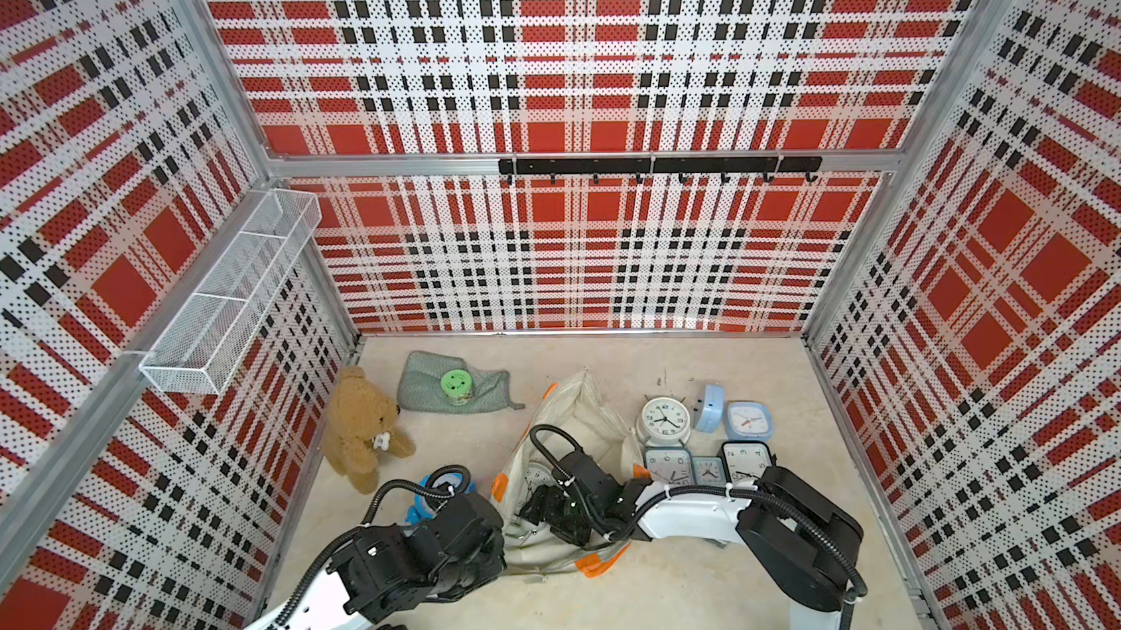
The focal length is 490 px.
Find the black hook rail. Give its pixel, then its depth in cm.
(769, 166), 90.6 cm
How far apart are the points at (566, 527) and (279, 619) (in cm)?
43.8
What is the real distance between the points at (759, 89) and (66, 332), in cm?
104.0
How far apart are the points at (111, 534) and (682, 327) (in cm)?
115.5
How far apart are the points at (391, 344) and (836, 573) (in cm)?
108.1
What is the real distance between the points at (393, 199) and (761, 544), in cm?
90.7
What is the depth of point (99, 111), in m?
0.600
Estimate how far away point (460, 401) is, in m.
1.077
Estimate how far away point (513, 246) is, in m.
1.089
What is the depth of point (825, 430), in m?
1.060
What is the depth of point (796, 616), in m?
0.571
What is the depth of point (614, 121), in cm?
86.6
